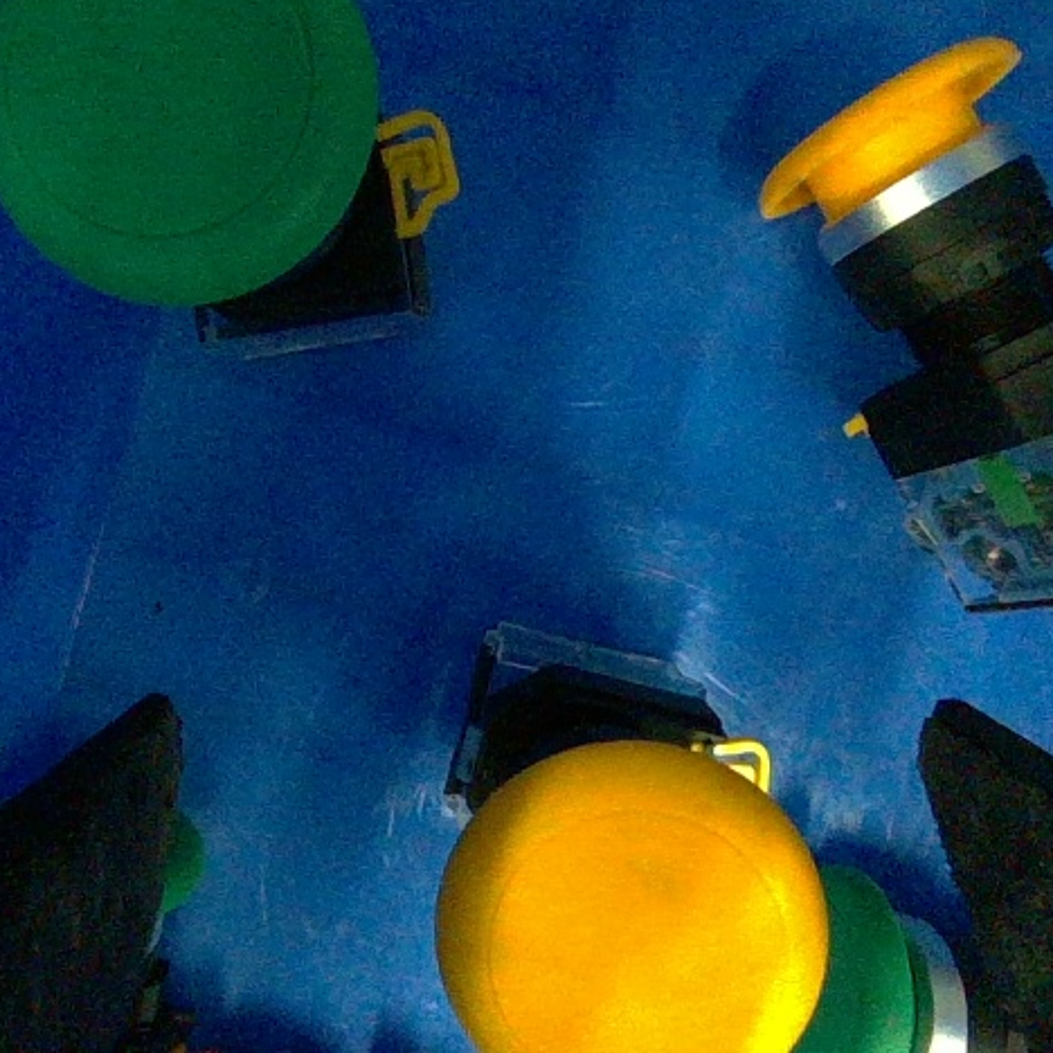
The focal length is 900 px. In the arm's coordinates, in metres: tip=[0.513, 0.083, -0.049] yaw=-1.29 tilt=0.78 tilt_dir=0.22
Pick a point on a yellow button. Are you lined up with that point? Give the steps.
Yellow button: pixel (631, 916)
Spot straight below the gripper: (495, 724)
Offset right in the image ~ 0.007 m
Offset up in the image ~ -0.019 m
Image right, in the arm's axes = (cos(yaw), sin(yaw)) = (cos(-1.29), sin(-1.29)) = (0.277, -0.961)
Image up, in the arm's axes = (-sin(yaw), cos(yaw)) = (0.961, 0.277)
Move = offset right * image right + offset up * image up = 0.007 * (0.277, -0.961) + (-0.019) * (0.961, 0.277) = (-0.016, -0.012) m
Goal = tip + move = (0.513, 0.083) + (-0.016, -0.012) = (0.497, 0.071) m
Length of the move = sqrt((-0.016)**2 + (-0.012)**2) = 0.02000 m
Lined up (within 0.02 m)? 0.02000 >= 0.02, so no
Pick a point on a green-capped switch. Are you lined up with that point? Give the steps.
Green-capped switch: pixel (176, 131)
Spot straight below the gripper: (495, 724)
Offset right in the image ~ -0.038 m
Offset up in the image ~ 0.053 m
Image right, in the arm's axes = (cos(yaw), sin(yaw)) = (cos(-1.29), sin(-1.29)) = (0.277, -0.961)
Image up, in the arm's axes = (-sin(yaw), cos(yaw)) = (0.961, 0.277)
Move = offset right * image right + offset up * image up = -0.038 * (0.277, -0.961) + 0.053 * (0.961, 0.277) = (0.040, 0.051) m
Goal = tip + move = (0.513, 0.083) + (0.040, 0.051) = (0.553, 0.134) m
Length of the move = sqrt(0.040**2 + 0.051**2) = 0.065 m
Lined up (within 0.02 m)? 0.065 >= 0.02, so no
